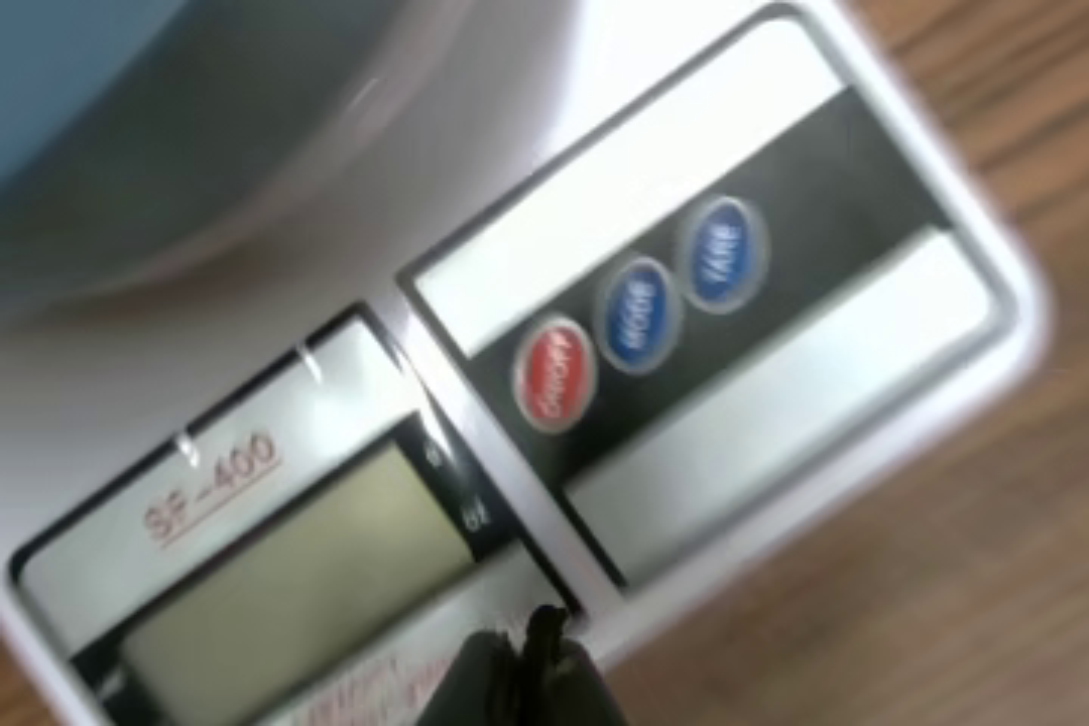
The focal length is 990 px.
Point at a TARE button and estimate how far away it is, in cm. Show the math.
Location: (636, 322)
Edges: (638, 258), (638, 373)
Apparent size = 373 - 258 = 115 px
Actual size ≈ 1.6 cm
Distance from the camera = focal length * actual size / apparent size = 990 * 1.6 / 115 = 13.8 cm
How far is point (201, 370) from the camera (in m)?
0.141
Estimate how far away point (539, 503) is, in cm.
13.9
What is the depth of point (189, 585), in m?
0.142
